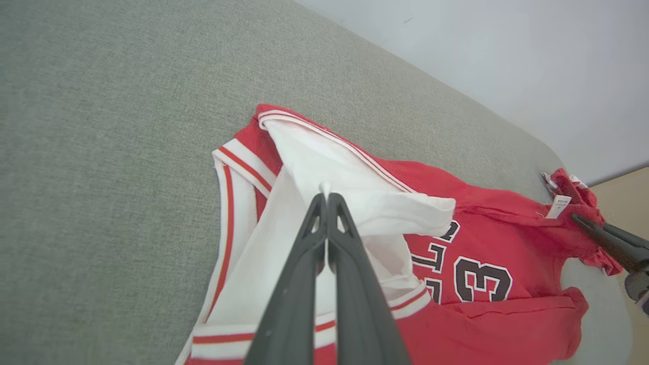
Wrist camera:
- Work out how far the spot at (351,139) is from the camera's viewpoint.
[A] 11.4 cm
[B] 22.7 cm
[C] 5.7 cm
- [B]
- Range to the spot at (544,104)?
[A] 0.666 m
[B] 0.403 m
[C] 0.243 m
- [A]
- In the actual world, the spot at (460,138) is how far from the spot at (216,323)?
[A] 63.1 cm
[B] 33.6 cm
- [B]
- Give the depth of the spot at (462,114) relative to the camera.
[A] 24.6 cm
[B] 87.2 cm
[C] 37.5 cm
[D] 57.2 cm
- [C]
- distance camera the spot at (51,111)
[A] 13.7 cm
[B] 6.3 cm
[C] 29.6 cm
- [A]
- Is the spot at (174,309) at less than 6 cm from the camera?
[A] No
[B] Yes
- [A]
